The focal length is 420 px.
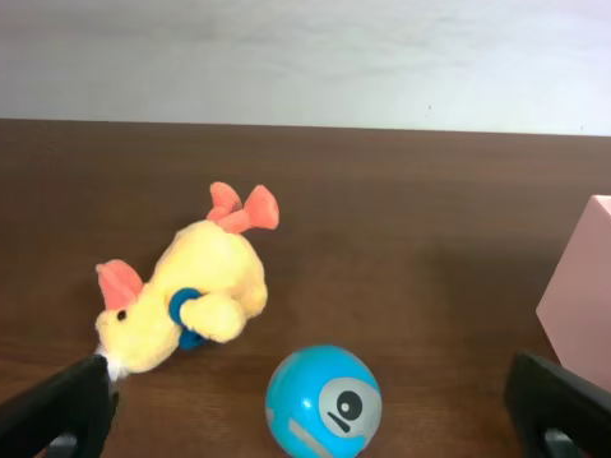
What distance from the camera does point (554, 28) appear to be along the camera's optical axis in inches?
19.99

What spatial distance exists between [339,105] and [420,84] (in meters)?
0.112

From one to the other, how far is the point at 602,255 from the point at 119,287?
11.47 inches

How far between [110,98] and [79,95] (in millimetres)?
44

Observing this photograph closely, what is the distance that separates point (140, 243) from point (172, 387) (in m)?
0.160

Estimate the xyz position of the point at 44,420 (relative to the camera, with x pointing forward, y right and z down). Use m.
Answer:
(0.073, -0.046, 0.033)

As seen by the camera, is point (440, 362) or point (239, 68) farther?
point (239, 68)

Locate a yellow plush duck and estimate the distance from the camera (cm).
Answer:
[180,299], 24.9 cm

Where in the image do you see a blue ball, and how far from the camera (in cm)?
[323, 401], 18.7 cm

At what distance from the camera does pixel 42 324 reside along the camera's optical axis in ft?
0.969

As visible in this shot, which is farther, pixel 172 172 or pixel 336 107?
pixel 336 107

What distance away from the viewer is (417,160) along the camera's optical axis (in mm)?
513

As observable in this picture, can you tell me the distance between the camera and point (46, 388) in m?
0.076

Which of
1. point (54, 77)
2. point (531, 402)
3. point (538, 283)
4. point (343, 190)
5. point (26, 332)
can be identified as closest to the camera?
point (531, 402)

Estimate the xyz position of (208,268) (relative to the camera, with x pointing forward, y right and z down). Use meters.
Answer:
(0.264, -0.061, 0.025)

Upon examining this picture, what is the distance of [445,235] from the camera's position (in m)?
0.385

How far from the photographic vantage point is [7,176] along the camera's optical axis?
47.3 cm

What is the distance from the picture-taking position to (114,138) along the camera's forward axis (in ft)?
1.843

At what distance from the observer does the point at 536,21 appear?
19.87 inches
